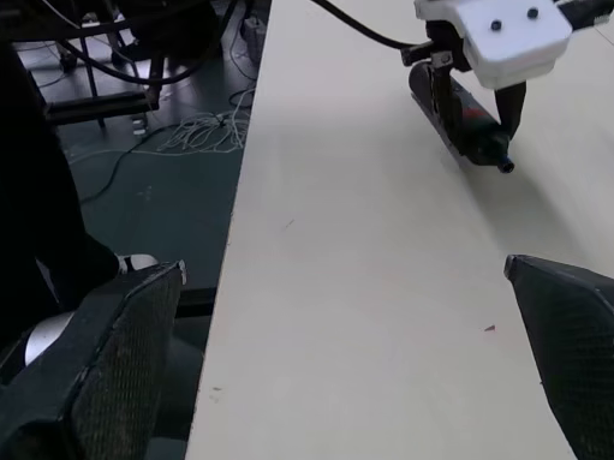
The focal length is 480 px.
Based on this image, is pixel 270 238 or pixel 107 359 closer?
pixel 107 359

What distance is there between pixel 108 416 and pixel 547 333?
0.249ft

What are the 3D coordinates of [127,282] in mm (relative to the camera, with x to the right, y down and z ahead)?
(-31, 9, 83)

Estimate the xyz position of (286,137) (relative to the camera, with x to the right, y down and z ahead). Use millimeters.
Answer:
(-18, -80, 411)

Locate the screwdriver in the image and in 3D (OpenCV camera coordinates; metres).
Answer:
(468, 121), at (0.118, -0.080, 0.351)

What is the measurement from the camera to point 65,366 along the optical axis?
6.2 centimetres

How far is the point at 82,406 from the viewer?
0.192 ft

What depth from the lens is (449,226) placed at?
319mm

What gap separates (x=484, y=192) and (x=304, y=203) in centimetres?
12.9

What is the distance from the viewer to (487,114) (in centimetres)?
35.8

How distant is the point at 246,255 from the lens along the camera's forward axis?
31.7 cm

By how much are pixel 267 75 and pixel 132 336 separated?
18.26 inches

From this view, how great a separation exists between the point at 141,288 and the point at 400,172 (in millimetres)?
305

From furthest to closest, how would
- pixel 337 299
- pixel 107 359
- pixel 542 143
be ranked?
pixel 542 143, pixel 337 299, pixel 107 359

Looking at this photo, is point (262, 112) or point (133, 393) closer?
point (133, 393)

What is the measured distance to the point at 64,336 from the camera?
67 millimetres

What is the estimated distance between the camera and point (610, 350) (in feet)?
0.229

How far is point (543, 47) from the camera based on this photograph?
24.0cm
